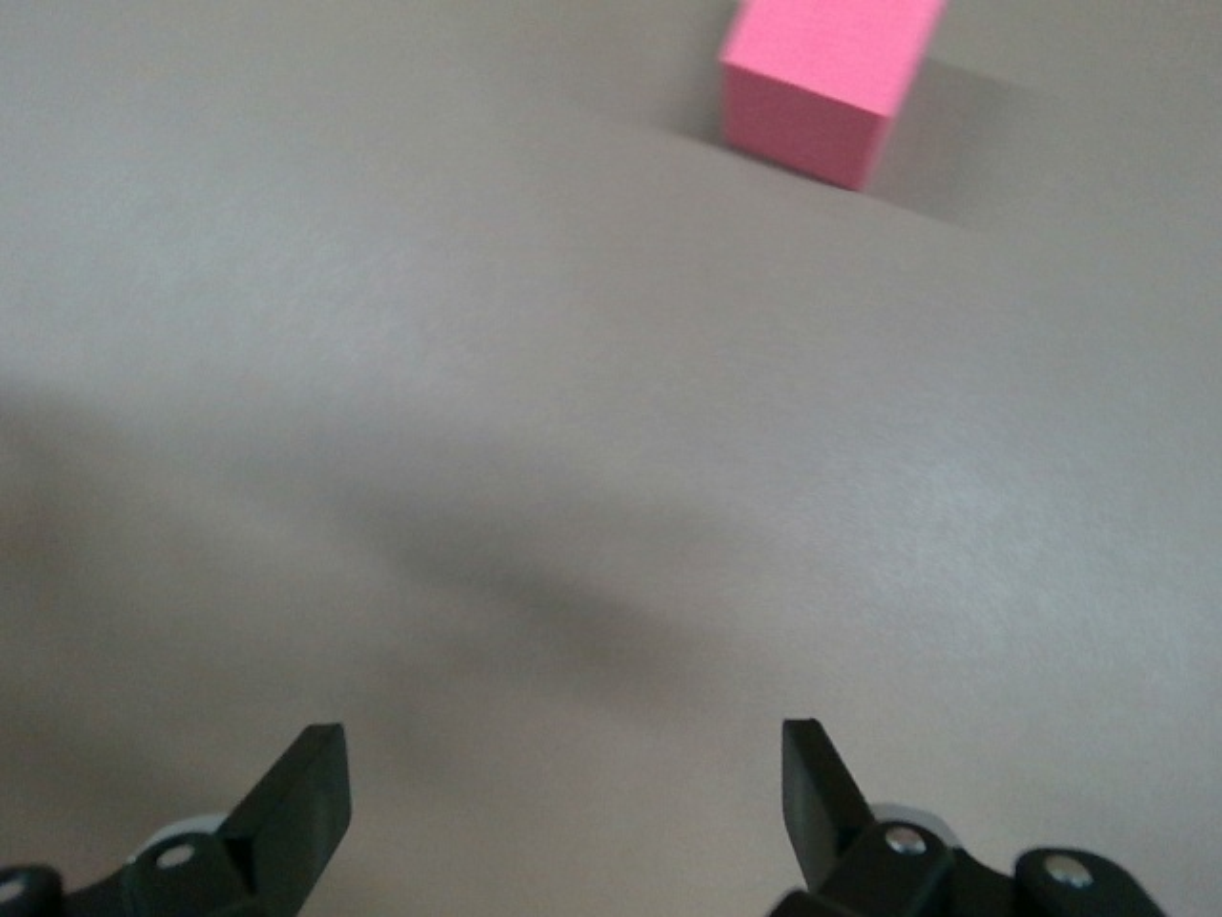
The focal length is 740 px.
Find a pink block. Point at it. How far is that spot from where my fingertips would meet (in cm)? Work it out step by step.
Where the fingertips would meet: at (566, 730), depth ≈ 16.4 cm
Pink block: at (816, 71), depth ≈ 24.4 cm
Forward = object depth - fingertip depth = 24.4 - 16.4 = 8.0 cm
Right of the fingertips ≈ 7.7 cm
Down from the fingertips ≈ -18.9 cm
Straight-line distance = √(forward² + right² + down²) = √(8.0² + 7.7² + (-18.9)²) = 21.9 cm
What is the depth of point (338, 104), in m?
0.336
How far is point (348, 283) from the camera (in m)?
0.328
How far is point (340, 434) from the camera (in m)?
0.323
